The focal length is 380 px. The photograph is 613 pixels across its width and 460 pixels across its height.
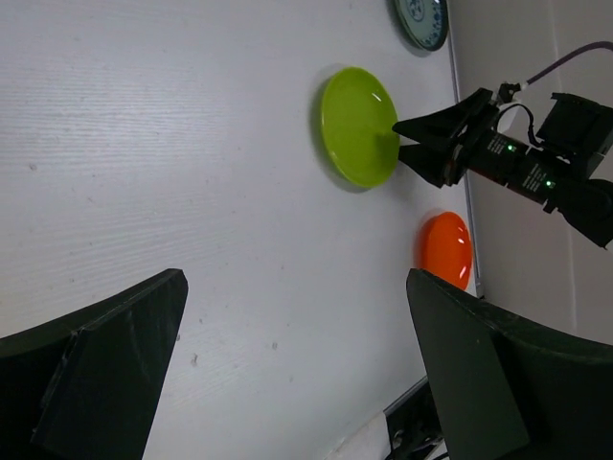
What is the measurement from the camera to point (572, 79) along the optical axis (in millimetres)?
607

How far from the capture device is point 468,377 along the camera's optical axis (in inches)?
3.60

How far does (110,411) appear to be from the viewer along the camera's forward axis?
0.092 meters

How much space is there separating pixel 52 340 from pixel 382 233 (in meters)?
0.473

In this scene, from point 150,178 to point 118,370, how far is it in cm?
24.9

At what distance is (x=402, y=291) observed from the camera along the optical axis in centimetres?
55.2

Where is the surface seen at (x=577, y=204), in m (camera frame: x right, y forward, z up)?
(0.284, 0.393, 0.033)

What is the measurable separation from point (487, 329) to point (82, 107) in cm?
31.3

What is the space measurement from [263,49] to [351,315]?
1.071 feet

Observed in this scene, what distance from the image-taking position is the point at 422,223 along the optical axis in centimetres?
59.2

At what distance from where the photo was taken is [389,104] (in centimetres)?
51.6

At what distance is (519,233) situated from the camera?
28.17 inches

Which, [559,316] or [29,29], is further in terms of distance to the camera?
[559,316]

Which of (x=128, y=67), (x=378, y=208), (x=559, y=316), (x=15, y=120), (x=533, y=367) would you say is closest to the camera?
(x=533, y=367)

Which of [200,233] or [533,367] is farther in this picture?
[200,233]

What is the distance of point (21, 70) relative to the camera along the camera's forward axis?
258 mm

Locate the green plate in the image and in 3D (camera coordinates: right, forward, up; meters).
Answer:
[359, 126], at (0.066, 0.488, 0.142)

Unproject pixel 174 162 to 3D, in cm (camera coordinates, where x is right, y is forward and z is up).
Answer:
(-11.9, 32.9, 6.4)
